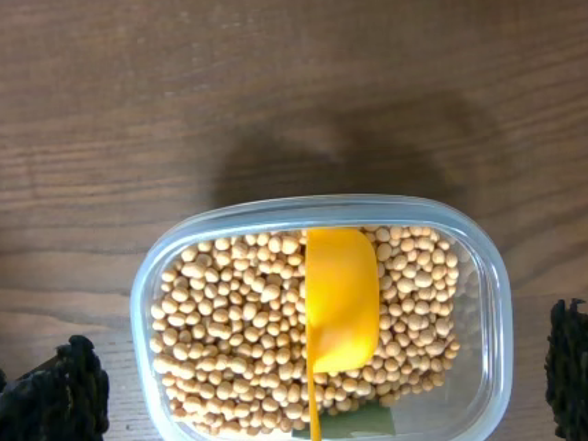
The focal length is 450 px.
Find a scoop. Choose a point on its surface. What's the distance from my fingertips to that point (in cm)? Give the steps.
Where the fingertips would meet: at (308, 369), depth ≈ 9.5 cm
Scoop: at (342, 297), depth ≈ 19.5 cm
Forward = object depth - fingertip depth = 19.5 - 9.5 = 10.0 cm
Right of the fingertips ≈ 1.5 cm
Down from the fingertips ≈ 0.5 cm
Total distance = √(forward² + right² + down²) = √(10.0² + 1.5² + 0.5²) = 10.1 cm
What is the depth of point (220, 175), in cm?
25.4
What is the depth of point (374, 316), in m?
0.198
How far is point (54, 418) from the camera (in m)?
0.077
